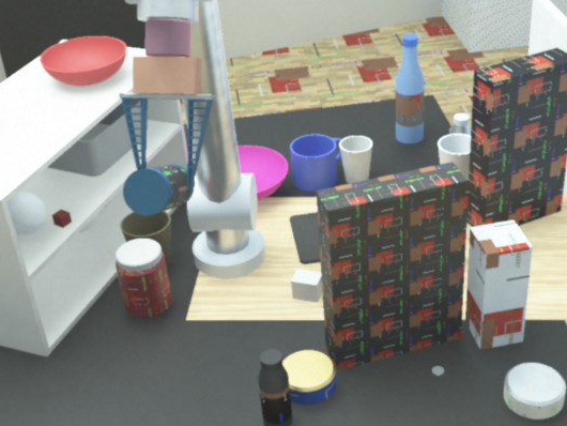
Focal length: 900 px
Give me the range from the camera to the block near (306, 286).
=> About 149 cm
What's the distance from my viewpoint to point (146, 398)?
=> About 136 cm
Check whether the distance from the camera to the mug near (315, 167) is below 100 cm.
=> No
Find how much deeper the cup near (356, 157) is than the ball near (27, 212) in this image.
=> About 33 cm
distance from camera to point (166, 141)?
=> About 169 cm
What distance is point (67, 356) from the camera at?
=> About 145 cm
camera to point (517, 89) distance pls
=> About 147 cm
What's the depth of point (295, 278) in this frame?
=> About 150 cm
